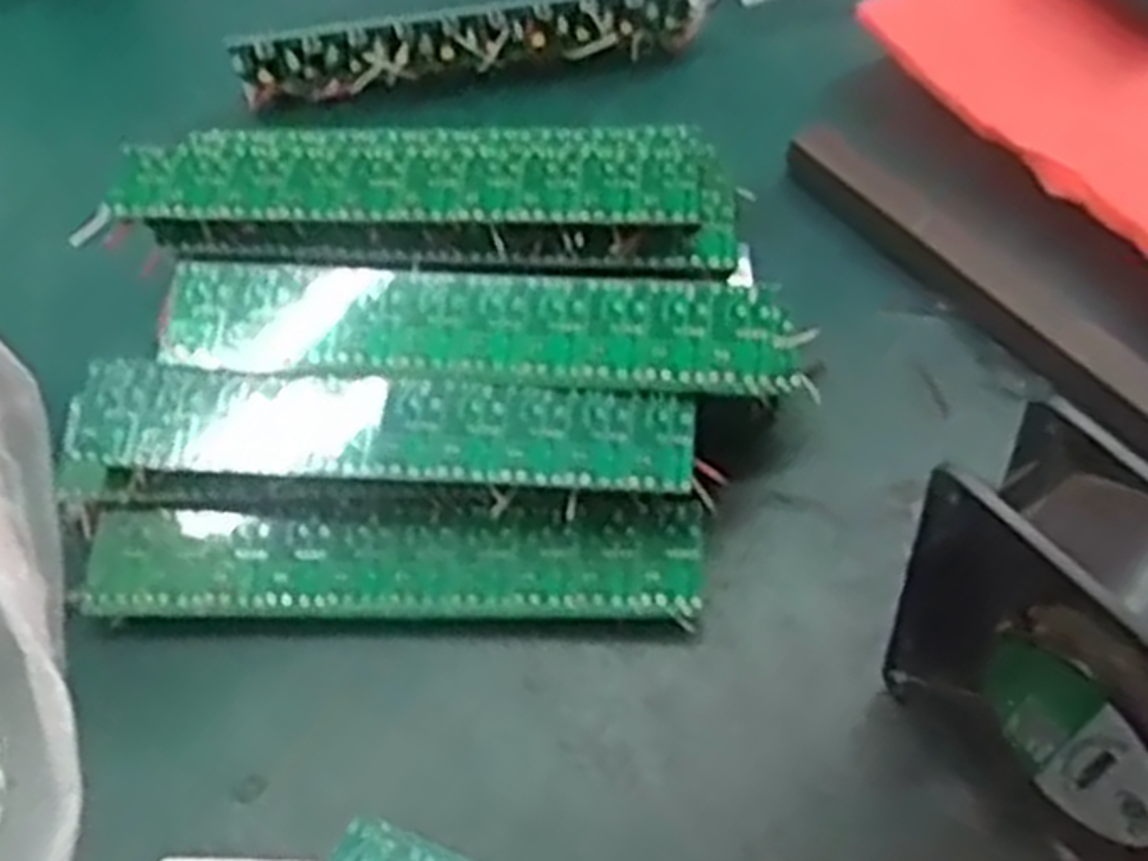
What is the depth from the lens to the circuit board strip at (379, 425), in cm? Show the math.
Edge pixels: (66, 422), (695, 433)
Real span across the line of sight: about 20.8 cm
Span in the image = sqrt((695 - 66)^2 + (433 - 422)^2) = 629 px
Focal length: about 1340 px
Depth = focal length * real span / span in the image = 1340 * 20.8 / 629 = 44.3 cm
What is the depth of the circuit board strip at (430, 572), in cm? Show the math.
Edge pixels: (82, 564), (703, 564)
Real span across the line of sight: about 20.8 cm
Span in the image = 703 - 82 = 621 px
Depth = focal length * real span / span in the image = 1340 * 20.8 / 621 = 44.9 cm
